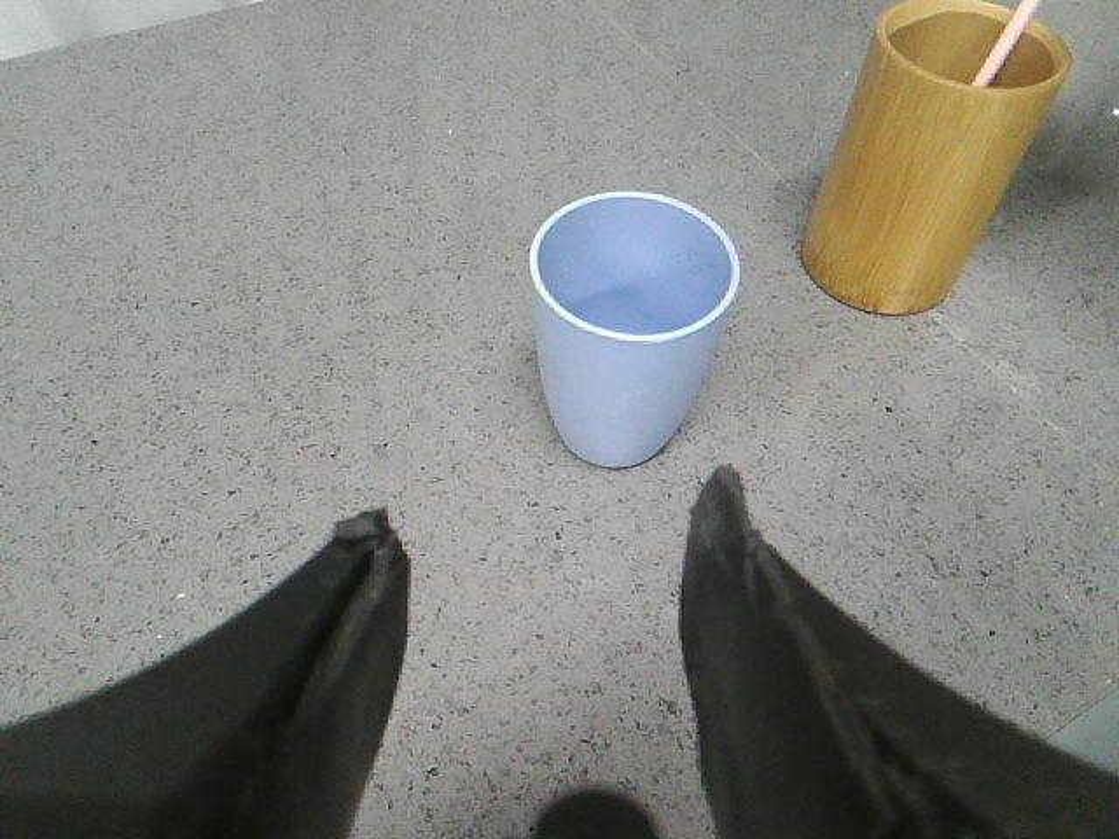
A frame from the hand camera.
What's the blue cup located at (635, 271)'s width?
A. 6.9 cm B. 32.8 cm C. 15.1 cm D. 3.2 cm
A
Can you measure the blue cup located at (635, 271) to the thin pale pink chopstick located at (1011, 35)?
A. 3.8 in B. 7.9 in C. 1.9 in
B
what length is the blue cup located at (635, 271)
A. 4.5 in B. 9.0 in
A
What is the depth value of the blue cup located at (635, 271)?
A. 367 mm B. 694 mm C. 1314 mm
A
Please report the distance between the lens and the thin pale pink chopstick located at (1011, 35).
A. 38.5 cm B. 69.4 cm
A
